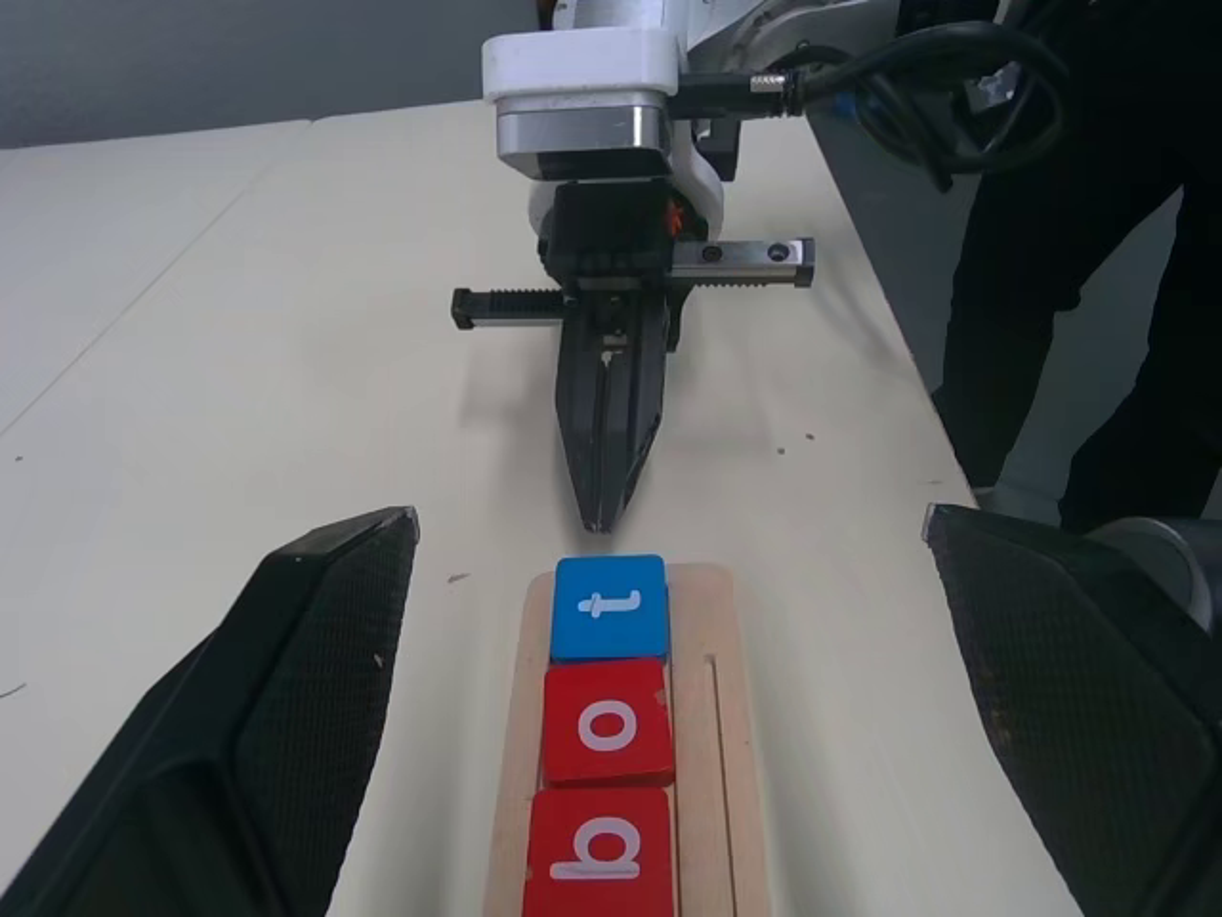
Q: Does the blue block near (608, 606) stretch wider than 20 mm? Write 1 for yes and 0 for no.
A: 1
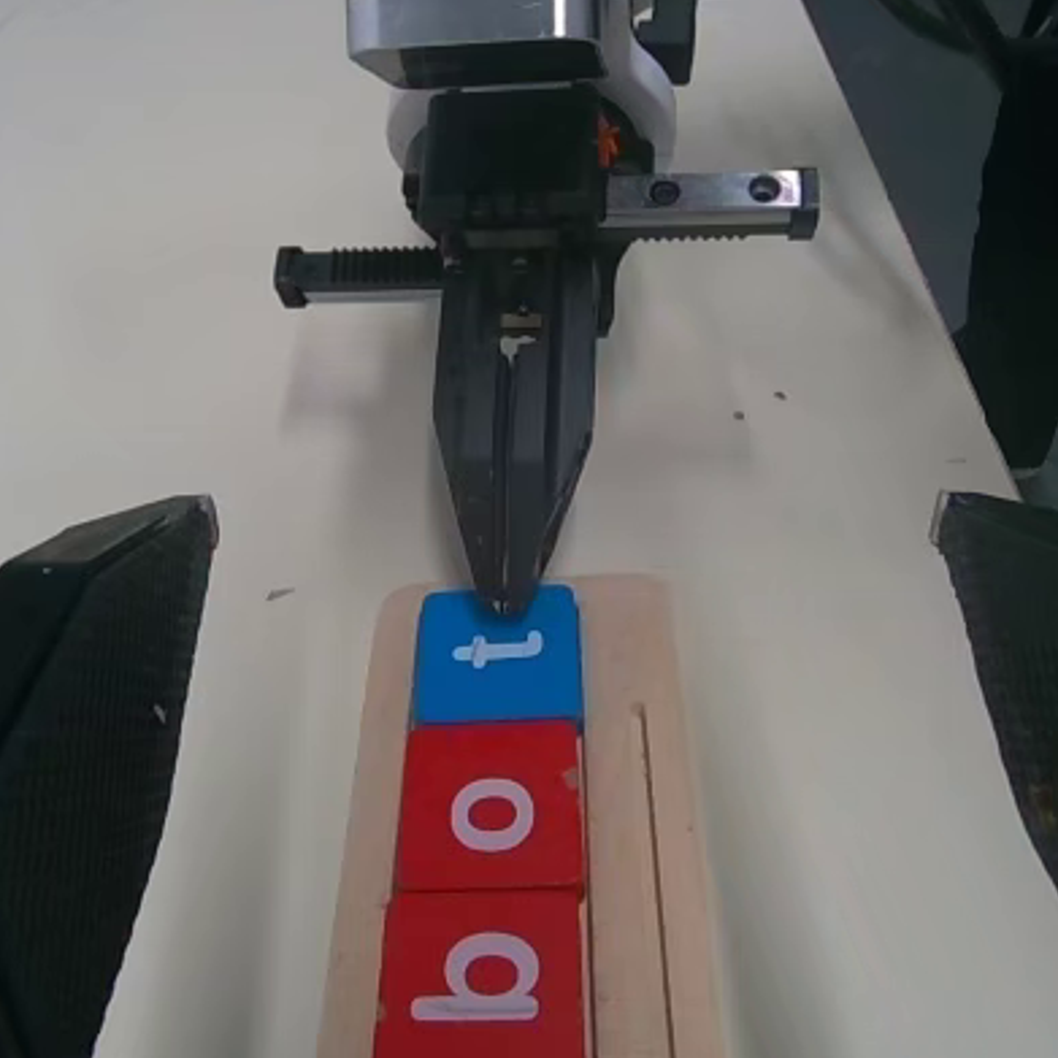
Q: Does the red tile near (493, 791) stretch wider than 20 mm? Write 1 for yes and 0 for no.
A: 1
